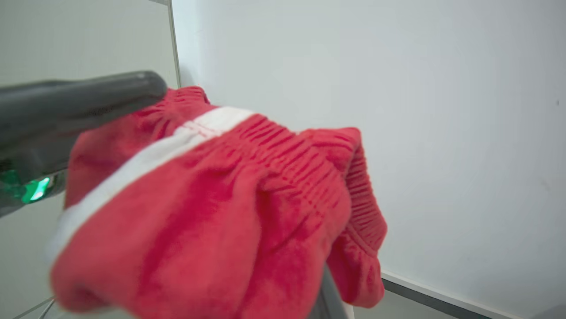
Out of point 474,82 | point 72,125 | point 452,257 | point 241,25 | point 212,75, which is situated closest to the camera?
point 72,125

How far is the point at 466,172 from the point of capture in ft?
1.610

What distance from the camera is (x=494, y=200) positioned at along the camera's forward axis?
47.6cm

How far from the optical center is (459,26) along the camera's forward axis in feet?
1.373

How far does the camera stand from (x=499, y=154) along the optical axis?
1.466 feet

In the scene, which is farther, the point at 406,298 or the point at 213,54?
the point at 213,54

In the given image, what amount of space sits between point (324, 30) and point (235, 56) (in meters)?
0.336

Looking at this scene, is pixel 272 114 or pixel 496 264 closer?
pixel 496 264

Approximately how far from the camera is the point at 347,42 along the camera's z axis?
0.545 m

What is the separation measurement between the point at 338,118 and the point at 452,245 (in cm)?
45.7

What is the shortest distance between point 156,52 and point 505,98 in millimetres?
874

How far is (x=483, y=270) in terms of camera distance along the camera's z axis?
0.530m

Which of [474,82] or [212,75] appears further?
[212,75]

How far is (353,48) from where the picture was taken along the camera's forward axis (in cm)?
54.2

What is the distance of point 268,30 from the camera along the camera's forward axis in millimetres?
650

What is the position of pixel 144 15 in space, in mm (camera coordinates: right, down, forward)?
(-372, -440, 566)

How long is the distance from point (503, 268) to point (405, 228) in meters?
0.238

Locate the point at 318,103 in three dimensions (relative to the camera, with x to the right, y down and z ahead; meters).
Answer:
(0.109, -0.221, 0.638)

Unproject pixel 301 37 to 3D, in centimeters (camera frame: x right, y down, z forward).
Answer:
(5.7, -39.5, 60.3)

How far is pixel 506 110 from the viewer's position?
41.9 cm

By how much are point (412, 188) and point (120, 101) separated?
25.31 inches

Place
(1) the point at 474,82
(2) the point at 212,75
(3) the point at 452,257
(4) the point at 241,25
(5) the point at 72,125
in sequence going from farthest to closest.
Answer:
(2) the point at 212,75, (4) the point at 241,25, (3) the point at 452,257, (1) the point at 474,82, (5) the point at 72,125

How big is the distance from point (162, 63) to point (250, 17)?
308 millimetres
